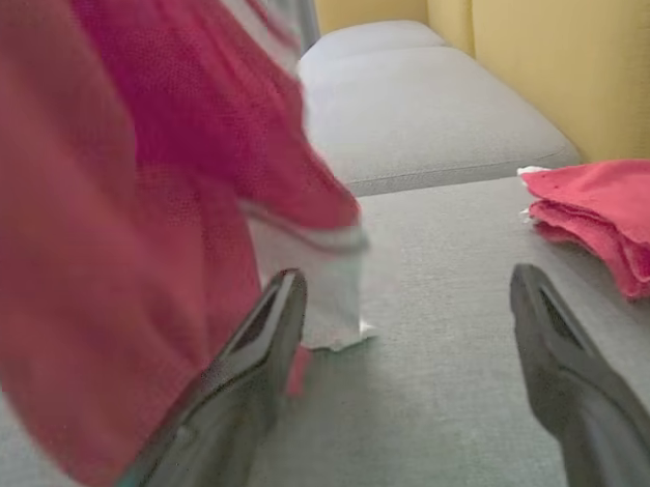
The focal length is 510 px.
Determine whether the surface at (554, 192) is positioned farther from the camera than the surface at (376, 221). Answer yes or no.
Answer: No
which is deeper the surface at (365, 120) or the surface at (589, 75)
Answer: The surface at (365, 120)
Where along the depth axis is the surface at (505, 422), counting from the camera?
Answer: Roughly 221 mm
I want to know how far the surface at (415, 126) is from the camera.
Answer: Roughly 742 mm
